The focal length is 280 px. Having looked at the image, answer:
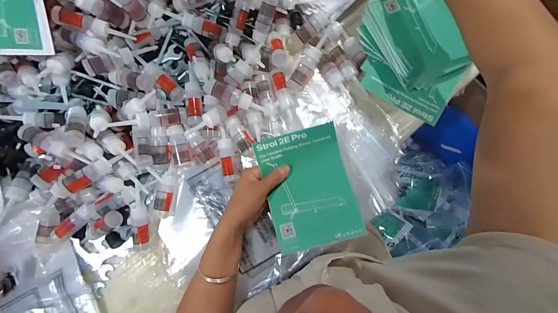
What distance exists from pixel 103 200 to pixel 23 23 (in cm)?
27.7

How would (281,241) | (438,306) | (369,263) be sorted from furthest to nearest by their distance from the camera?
1. (281,241)
2. (369,263)
3. (438,306)

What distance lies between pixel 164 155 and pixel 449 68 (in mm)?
454

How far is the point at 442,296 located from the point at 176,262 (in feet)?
1.301

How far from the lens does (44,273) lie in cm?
46.8

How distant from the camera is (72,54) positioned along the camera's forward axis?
17.54 inches

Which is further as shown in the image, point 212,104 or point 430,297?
point 212,104

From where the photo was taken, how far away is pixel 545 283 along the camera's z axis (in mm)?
181

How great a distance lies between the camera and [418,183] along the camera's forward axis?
991mm

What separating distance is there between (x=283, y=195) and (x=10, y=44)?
458mm

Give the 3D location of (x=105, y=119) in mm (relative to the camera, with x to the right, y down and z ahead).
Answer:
(-259, -56, 426)

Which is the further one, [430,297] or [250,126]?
[250,126]

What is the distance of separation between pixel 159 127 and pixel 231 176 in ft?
0.455

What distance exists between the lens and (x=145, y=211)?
0.464 m

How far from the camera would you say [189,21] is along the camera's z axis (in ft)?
1.512

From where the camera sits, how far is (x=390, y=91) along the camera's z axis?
1.449 ft

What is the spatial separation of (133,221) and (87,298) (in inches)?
6.25

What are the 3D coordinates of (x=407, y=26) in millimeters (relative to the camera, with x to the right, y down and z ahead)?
(191, -192, 421)

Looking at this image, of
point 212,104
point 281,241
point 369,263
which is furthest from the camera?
point 212,104

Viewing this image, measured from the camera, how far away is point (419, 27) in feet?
1.379

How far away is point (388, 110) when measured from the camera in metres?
0.490

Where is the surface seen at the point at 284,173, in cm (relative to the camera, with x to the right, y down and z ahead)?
(0.8, 2.5, 42.3)

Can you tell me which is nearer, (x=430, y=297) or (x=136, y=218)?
(x=430, y=297)
